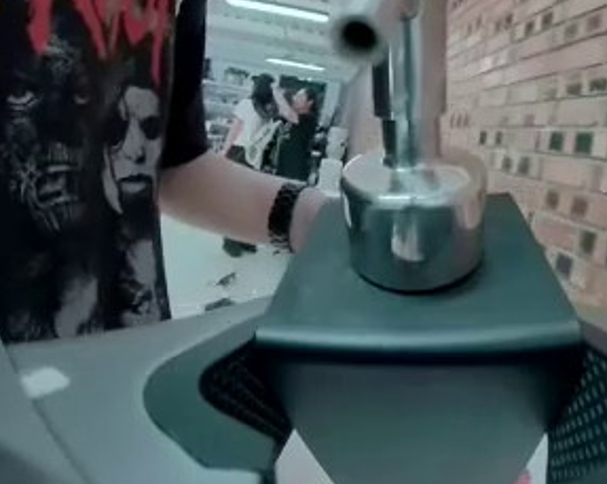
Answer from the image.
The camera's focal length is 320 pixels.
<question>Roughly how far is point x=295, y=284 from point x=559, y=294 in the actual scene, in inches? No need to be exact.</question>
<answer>Around 3 inches.</answer>
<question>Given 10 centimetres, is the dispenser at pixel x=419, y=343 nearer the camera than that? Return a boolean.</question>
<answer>true</answer>
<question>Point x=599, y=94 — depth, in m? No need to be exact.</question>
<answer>It's about 0.35 metres away.</answer>
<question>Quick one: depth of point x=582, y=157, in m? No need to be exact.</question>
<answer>Its depth is about 0.41 metres.</answer>
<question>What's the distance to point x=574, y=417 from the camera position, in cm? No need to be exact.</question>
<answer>Point x=574, y=417 sits about 7 centimetres away.</answer>
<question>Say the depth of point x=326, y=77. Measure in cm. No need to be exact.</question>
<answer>458 centimetres or so.</answer>
